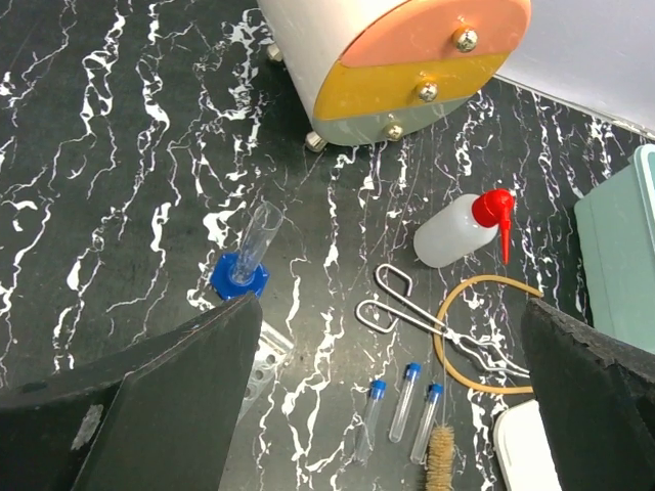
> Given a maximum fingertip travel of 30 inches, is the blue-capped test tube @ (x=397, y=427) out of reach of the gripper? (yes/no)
No
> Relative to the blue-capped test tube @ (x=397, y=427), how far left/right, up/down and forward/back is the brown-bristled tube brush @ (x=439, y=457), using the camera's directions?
Right: 1.7 inches, down: 1.2 inches and back: 0.2 inches
